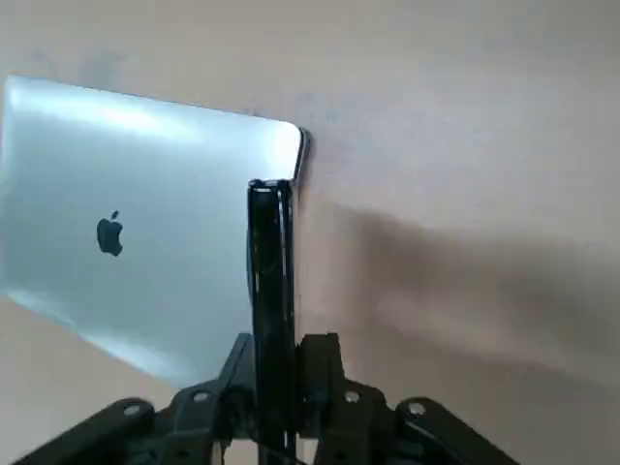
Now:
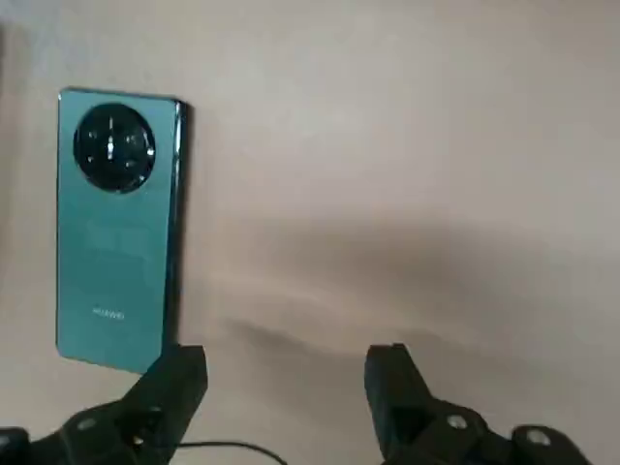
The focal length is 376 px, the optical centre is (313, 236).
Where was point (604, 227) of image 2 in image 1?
out of view
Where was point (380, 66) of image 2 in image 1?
out of view
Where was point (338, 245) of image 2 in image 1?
out of view
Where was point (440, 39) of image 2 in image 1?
out of view
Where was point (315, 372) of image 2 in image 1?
out of view
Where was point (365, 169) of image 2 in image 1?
out of view
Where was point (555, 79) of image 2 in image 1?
out of view
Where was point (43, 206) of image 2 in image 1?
[332, 292]
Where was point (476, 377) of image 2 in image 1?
out of view
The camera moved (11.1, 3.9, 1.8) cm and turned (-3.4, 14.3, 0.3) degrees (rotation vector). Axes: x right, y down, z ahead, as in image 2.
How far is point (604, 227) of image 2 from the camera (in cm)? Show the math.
In image 1: out of view, so can't triangulate
Depth ≈ 17.4 cm
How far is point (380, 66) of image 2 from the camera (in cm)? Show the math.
In image 1: out of view, so can't triangulate
Depth ≈ 17.9 cm
